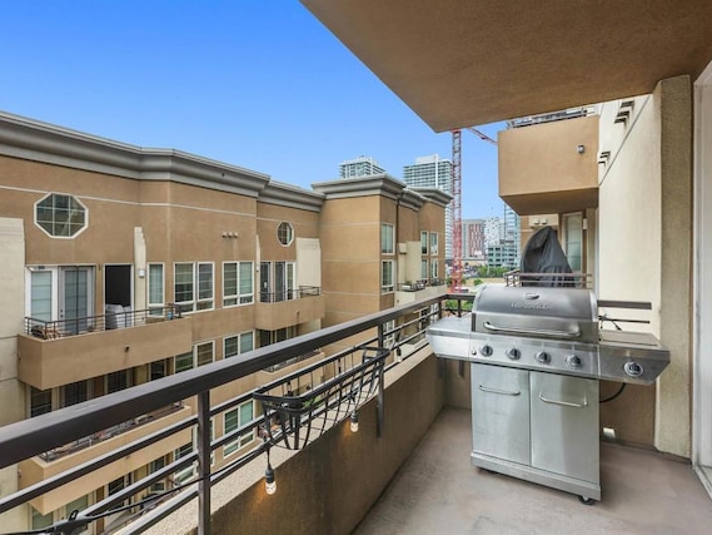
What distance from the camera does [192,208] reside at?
8211 mm

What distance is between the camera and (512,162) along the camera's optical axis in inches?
184

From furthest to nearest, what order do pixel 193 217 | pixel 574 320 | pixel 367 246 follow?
pixel 367 246, pixel 193 217, pixel 574 320

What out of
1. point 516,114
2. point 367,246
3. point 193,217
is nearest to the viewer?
point 516,114

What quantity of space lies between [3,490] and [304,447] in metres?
6.90

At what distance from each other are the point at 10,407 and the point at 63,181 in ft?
12.4

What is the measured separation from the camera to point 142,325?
7.08m

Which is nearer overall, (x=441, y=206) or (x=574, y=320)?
(x=574, y=320)

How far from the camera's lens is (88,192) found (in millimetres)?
6605

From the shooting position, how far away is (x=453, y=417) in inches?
112

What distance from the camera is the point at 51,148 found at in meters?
6.01

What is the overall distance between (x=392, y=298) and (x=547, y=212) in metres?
7.22

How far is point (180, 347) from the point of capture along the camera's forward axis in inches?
292

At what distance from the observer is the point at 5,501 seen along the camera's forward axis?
25.4 inches

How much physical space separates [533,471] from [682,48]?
2.28 metres

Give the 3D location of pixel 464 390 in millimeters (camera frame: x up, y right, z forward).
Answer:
(-993, 877, 3009)

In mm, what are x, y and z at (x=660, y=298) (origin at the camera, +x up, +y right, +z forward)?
(-181, 1759, 2196)

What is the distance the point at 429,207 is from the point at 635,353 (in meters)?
15.5

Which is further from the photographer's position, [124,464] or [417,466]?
[124,464]

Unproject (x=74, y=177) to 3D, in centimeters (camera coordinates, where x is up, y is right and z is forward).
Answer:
(162, -506, 640)

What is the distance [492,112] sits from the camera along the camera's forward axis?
2.75 meters

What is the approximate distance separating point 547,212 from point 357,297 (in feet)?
22.6

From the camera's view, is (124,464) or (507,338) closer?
(507,338)
